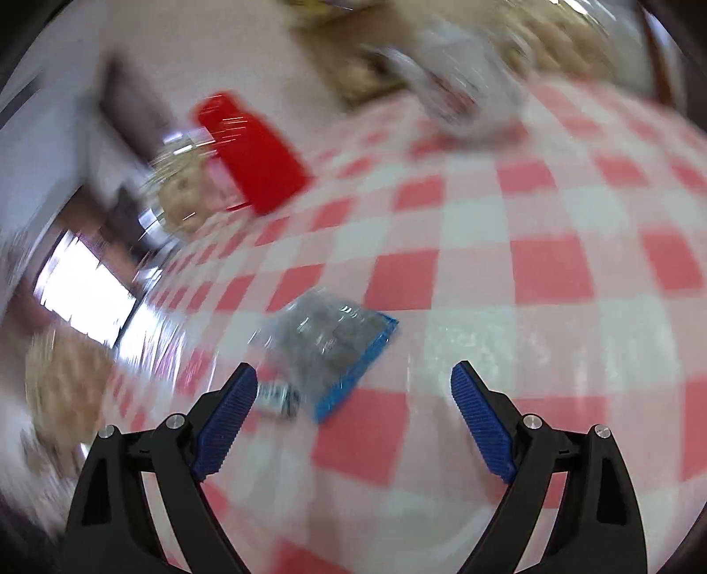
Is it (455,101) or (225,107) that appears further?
(225,107)

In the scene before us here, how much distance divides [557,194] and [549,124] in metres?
0.170

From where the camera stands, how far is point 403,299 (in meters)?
0.189

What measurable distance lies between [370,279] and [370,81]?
1031 millimetres

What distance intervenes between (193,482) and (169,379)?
32.0 cm

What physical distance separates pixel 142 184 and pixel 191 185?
6.265 ft

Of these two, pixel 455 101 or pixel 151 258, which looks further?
pixel 151 258

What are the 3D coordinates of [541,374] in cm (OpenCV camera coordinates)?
(9.7, 4.2, 11.2)

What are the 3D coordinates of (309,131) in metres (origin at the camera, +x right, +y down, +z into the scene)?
(-0.199, -0.707, 1.022)

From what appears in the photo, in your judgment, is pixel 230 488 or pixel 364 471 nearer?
pixel 364 471

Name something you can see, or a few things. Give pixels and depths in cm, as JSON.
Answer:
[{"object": "white teapot", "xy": [460, 93], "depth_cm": 21.5}, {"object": "red jar", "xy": [252, 155], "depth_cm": 37.4}, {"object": "red-and-white checked tablecloth", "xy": [530, 274], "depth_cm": 14.8}, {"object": "small wrapped snack", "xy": [276, 398], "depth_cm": 16.9}]

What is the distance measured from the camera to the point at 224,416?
0.078 metres

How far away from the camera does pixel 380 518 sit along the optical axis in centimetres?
10.5

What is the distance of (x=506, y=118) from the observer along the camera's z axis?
8.63 inches

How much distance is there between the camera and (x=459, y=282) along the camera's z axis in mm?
175

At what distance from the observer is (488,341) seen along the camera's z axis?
13.9cm

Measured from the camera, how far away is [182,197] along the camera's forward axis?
0.959m

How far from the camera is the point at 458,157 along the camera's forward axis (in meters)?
0.273
